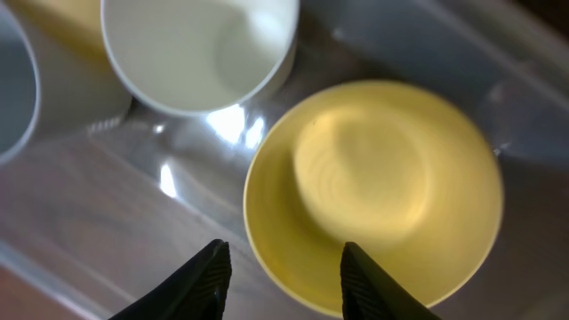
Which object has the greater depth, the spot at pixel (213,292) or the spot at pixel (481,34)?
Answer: the spot at pixel (481,34)
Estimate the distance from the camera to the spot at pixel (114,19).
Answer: 111 mm
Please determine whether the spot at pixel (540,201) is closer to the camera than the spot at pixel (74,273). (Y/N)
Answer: Y
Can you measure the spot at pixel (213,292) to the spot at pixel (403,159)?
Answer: 135 mm
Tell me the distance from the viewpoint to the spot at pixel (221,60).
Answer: 193 mm
